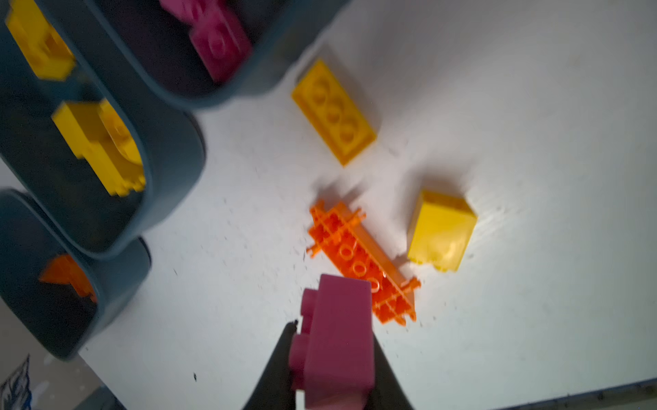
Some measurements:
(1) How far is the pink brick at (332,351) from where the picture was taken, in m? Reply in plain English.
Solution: In this image, the depth of the pink brick at (332,351) is roughly 0.065 metres.
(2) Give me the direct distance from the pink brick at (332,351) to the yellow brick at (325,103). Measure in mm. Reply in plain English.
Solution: The 3D distance between the pink brick at (332,351) and the yellow brick at (325,103) comes to 143 millimetres.
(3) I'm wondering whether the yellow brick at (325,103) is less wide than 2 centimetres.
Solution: No
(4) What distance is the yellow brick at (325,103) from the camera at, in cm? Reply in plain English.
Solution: The z-distance from the camera to the yellow brick at (325,103) is 16.3 centimetres.
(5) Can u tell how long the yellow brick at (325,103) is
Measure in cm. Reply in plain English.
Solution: Along its longest axis, the yellow brick at (325,103) measures 6.2 centimetres.
